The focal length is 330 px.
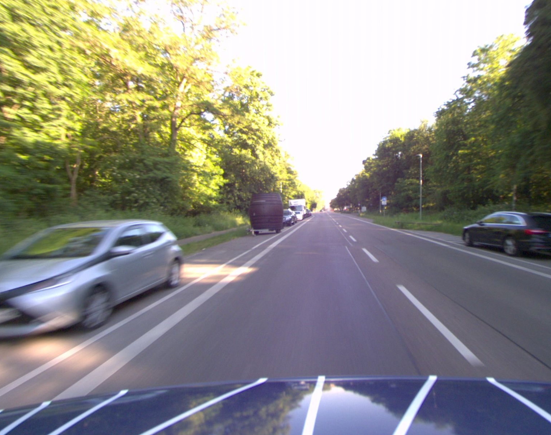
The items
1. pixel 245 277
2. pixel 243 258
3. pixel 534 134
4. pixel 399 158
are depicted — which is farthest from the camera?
pixel 399 158

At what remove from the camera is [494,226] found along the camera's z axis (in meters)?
10.5

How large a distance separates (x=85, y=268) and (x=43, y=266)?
633 millimetres

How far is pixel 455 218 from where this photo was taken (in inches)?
1147

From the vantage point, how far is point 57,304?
4.43 meters

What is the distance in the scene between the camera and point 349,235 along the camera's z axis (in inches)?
721

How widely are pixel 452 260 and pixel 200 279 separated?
7.24 metres

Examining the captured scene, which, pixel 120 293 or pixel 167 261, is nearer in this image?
pixel 120 293

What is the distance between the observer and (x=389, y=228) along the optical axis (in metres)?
23.1

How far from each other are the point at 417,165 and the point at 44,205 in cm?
4659

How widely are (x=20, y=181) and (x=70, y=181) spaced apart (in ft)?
23.6

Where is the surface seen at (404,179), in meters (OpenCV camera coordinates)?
(21.08, -6.14, 50.68)

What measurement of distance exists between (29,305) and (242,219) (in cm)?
3256

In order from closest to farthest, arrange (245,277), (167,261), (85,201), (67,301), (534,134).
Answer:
(67,301) → (167,261) → (245,277) → (534,134) → (85,201)

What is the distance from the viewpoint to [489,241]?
35.3 ft

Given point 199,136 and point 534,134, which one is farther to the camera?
point 199,136

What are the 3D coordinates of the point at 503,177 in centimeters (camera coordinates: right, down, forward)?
(1454, -256, 1903)

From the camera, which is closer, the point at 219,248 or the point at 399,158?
the point at 219,248

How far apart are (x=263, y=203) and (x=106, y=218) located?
29.0 ft

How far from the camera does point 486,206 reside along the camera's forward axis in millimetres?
26502

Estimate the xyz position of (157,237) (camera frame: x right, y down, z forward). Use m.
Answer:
(-2.31, 0.39, 7.12)

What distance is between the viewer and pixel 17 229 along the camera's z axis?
1352 centimetres

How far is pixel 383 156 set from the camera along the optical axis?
5761cm
